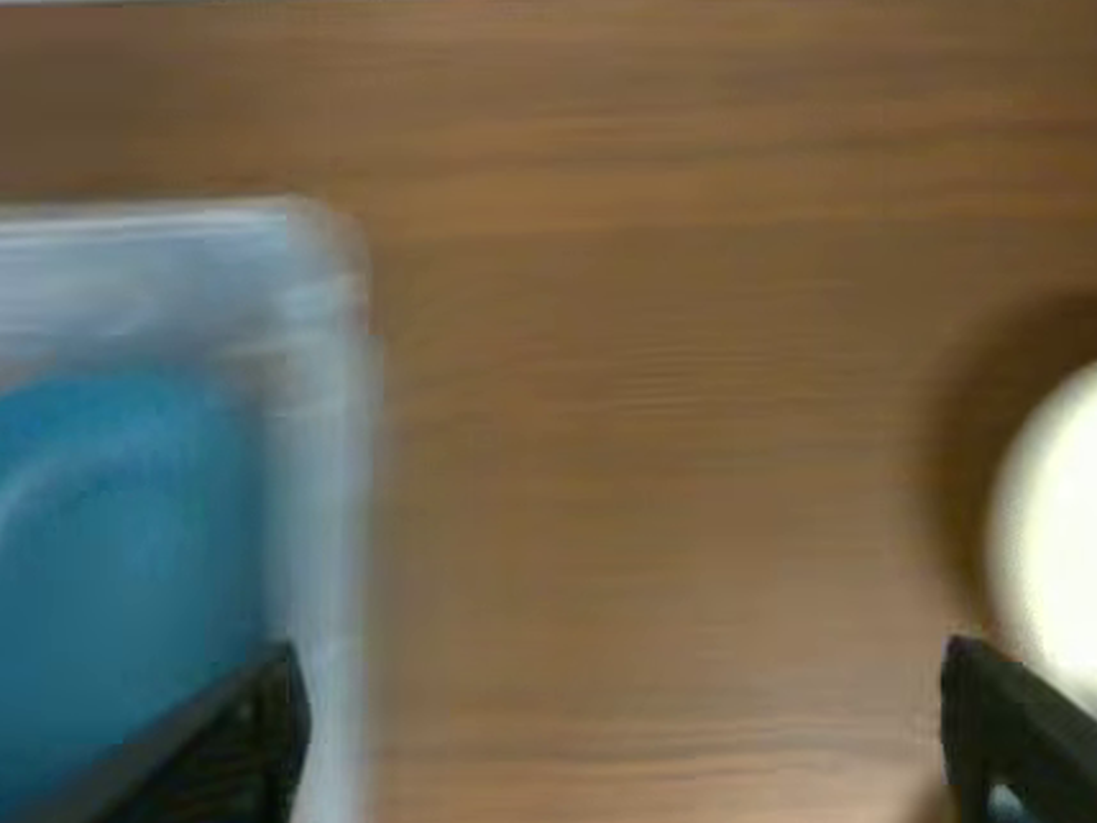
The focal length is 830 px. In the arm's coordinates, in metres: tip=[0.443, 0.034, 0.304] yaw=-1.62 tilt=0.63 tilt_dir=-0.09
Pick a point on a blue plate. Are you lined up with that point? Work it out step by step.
Blue plate: pixel (60, 568)
Spot straight below the gripper: (590, 589)
Offset right in the picture: about -0.247 m
Offset up in the picture: about 0.007 m
Picture right, in the arm's axes = (cos(yaw), sin(yaw)) = (cos(-1.62), sin(-1.62)) = (-0.049, -0.999)
Picture up, in the arm's axes = (-sin(yaw), cos(yaw)) = (0.999, -0.049)
Move = offset right * picture right + offset up * picture up = -0.247 * (-0.049, -0.999) + 0.007 * (0.999, -0.049) = (0.019, 0.246) m
Target = tip + move = (0.443, 0.034) + (0.019, 0.246) = (0.462, 0.280) m
Length of the move = sqrt(0.019^2 + 0.246^2) = 0.247 m
Lined up (within 0.02 m)? 0.247 >= 0.02, so no
